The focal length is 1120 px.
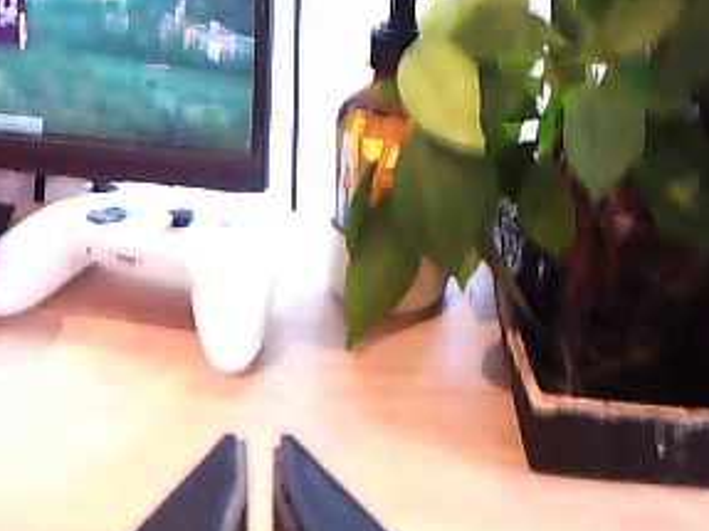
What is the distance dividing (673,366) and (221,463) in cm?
45.0

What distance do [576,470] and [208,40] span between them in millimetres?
235

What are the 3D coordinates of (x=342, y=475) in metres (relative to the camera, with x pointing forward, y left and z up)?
(0.482, 0.006, -0.089)

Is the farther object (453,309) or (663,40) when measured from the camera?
(453,309)

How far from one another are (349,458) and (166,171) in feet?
0.482

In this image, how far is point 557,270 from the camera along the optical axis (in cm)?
52.8

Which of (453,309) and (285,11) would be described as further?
(453,309)

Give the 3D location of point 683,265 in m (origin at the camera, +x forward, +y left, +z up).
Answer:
(0.522, -0.146, 0.000)

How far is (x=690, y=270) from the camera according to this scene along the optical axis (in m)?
0.525

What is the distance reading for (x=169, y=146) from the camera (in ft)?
1.502

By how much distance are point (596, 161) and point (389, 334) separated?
20.3 centimetres

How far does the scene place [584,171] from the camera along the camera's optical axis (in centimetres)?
39.7

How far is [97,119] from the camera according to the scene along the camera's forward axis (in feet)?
1.500

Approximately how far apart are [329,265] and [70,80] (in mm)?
206

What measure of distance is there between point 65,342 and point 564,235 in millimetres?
250

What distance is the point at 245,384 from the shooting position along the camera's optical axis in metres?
0.532

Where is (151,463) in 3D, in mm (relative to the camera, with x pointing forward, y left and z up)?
(482, 87, -86)

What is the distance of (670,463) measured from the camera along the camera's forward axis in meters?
0.479

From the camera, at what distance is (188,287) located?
0.549 metres

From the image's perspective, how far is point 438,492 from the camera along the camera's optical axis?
0.476m

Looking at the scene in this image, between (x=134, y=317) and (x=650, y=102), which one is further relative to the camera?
(x=134, y=317)
